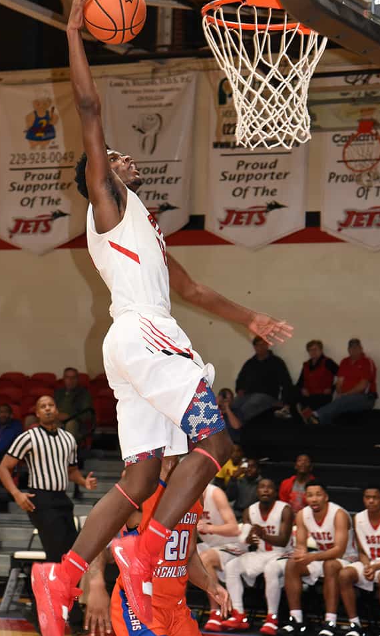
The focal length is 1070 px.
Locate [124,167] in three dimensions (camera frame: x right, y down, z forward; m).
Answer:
(-0.29, -0.66, 4.68)

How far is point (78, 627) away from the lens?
32.1ft

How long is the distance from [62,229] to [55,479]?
699 cm

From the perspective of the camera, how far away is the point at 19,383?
15923mm

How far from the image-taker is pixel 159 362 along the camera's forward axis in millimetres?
4383

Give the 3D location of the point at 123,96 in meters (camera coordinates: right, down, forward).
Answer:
(-0.96, -3.21, 15.49)

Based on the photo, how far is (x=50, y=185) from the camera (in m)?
16.2

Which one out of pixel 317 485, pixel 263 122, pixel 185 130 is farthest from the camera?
pixel 185 130

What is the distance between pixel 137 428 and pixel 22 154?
12357 mm

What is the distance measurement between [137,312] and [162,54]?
30.6 feet

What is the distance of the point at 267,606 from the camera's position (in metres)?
10.2

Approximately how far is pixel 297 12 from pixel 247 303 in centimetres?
1131

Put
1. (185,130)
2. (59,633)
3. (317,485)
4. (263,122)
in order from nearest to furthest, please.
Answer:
(59,633)
(263,122)
(317,485)
(185,130)

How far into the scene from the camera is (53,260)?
16.7 meters

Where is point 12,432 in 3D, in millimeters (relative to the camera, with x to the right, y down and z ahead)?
(-2179, 1400, 13039)

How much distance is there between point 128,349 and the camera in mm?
4410

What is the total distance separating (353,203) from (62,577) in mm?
10902

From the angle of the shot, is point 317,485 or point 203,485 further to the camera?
point 317,485

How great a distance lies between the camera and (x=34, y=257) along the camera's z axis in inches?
661

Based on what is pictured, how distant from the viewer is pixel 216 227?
50.4ft

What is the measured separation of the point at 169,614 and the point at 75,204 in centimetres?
1198

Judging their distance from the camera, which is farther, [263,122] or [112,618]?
[263,122]

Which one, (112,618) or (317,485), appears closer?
(112,618)
